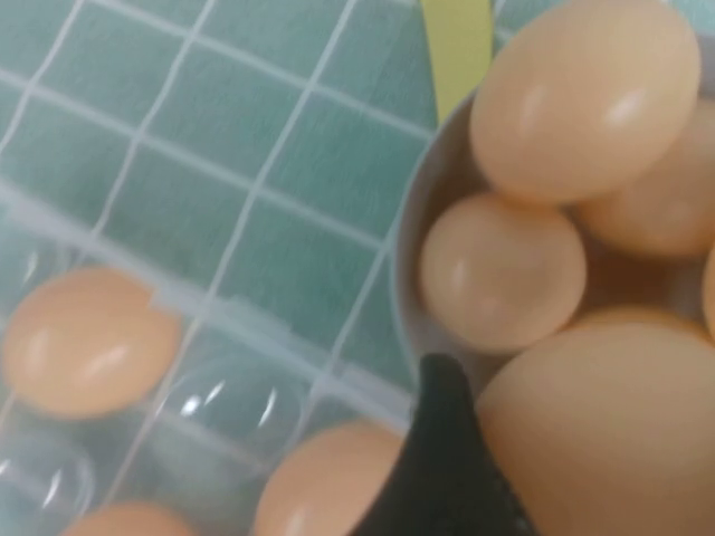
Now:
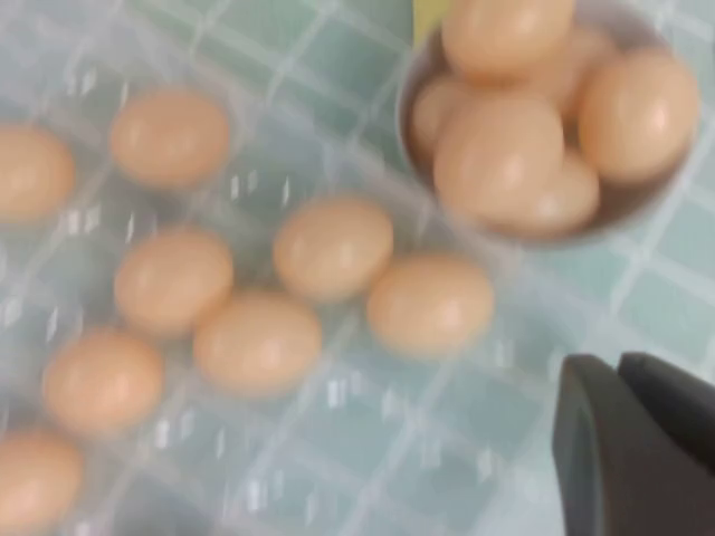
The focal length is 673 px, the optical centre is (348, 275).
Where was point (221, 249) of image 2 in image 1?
[181, 519]
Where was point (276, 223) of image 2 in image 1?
[264, 444]
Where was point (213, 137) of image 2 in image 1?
[150, 347]
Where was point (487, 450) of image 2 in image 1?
out of view
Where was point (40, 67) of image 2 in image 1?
out of view
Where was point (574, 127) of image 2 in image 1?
out of view
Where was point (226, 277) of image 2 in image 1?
out of view
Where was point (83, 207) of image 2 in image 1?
out of view
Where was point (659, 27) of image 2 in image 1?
out of view
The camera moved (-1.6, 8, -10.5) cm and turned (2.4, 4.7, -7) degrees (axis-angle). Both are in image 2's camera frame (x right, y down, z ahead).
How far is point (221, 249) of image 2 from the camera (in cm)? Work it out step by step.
In image 1: (181, 519)
Lens distortion: small
Without the rotation = (181, 519) rotated by (-2.4, -4.7, 7) degrees = (86, 532)
Shift in y = 532 - 249 = 283 px
Pixels from centre = 532 - 275 = 257 px
Depth = (focal length * move down - pixels from centre * move ahead) / shift = (673 * 8 - 257 * (-10.5)) / 283 = (5384 - (-2698.5)) / 283 = 8082.5 / 283 = 28.6 cm
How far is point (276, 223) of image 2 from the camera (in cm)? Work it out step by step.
In image 1: (264, 444)
Lens distortion: small
Without the rotation = (264, 444) rotated by (-2.4, -4.7, 7) degrees = (184, 462)
Shift in y = 462 - 223 = 239 px
Pixels from centre = 462 - 275 = 187 px
Depth = (focal length * move down - pixels from centre * move ahead) / shift = (673 * 8 - 187 * (-10.5)) / 239 = (5384 - (-1963.5)) / 239 = 7347.5 / 239 = 30.7 cm
